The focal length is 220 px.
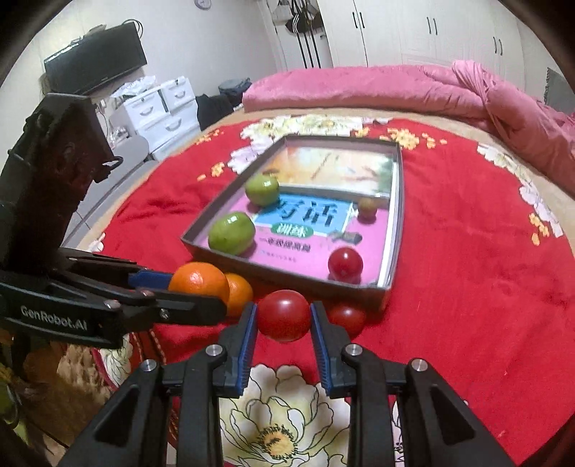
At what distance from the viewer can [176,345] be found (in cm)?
18.8

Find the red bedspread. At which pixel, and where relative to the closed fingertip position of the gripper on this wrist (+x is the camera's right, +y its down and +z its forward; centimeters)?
(467, 287), offset (17.3, -0.2, 2.6)

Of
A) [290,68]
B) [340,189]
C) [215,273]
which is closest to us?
[215,273]

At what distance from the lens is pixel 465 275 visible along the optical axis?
16.3 centimetres

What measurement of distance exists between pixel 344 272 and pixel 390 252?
63 millimetres

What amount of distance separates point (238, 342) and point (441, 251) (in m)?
0.21

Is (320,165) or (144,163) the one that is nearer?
(320,165)

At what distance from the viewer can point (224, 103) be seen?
56.40 inches

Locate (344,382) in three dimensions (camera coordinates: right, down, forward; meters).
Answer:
(0.021, 0.046, 0.066)

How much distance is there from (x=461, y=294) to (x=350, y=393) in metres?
0.16

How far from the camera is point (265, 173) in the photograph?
0.34 metres

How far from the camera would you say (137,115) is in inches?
37.69

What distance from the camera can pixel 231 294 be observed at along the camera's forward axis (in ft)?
0.62

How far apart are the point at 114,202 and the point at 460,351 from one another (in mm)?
807

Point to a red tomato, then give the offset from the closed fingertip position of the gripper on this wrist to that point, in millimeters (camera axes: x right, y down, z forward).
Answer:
[284, 315], offset (-1, -4, -22)

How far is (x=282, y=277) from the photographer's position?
0.19 meters

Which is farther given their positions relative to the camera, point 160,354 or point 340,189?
point 340,189

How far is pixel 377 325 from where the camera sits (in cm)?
16.2

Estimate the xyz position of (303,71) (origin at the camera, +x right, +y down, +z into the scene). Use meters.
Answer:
(0.077, -0.768, 0.705)
